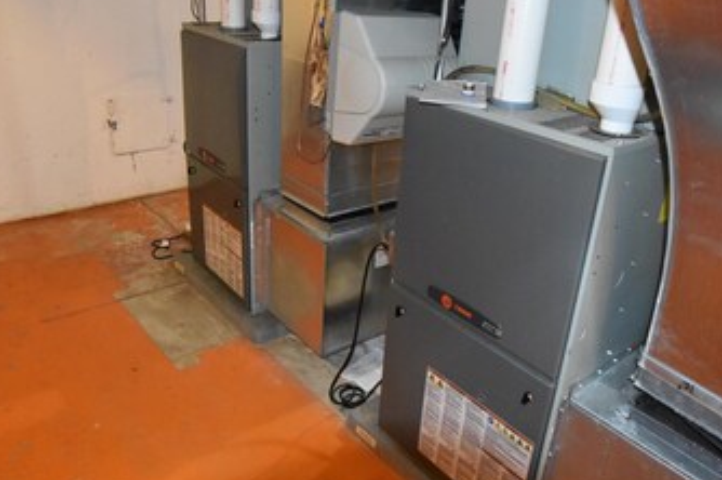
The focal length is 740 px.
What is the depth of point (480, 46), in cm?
153.4
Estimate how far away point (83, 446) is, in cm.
178.3
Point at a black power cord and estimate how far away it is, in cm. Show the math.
Pixel: (346, 388)
Edge pixels: (344, 407), (377, 243)
Span in the image = sqrt((377 - 344)^2 + (407 - 243)^2) = 167 px
Actual span ≈ 44.8 cm
Distance from the camera = focal length * actual span / span in the image = 740 * 44.8 / 167 = 198.5 cm
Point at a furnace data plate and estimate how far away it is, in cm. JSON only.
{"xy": [474, 448], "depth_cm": 152.2}
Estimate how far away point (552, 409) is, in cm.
132.8
